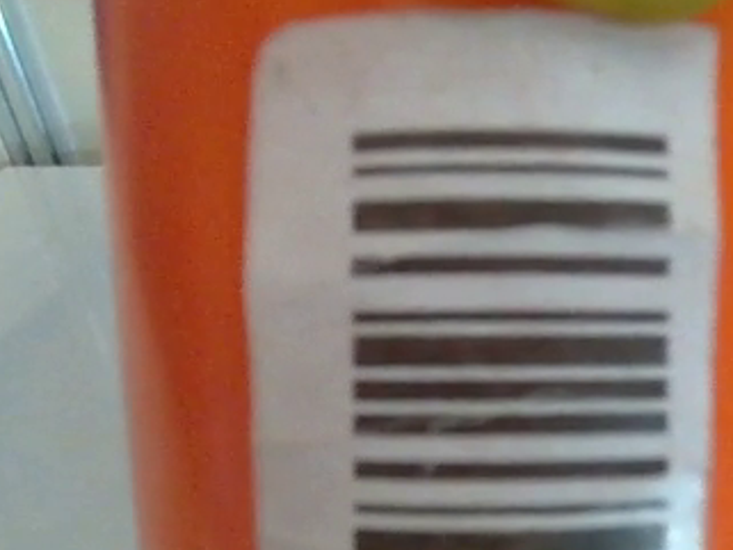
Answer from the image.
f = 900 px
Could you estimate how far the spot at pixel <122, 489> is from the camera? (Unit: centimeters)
approx. 38.0 centimeters
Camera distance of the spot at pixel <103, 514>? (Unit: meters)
approx. 0.367 meters
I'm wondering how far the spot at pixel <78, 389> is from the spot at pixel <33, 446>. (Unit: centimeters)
approx. 4.3 centimeters
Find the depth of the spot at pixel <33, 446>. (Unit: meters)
approx. 0.418 meters
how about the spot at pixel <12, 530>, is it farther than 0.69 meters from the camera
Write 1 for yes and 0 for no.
0
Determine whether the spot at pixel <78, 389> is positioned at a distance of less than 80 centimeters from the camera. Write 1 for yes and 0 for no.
1
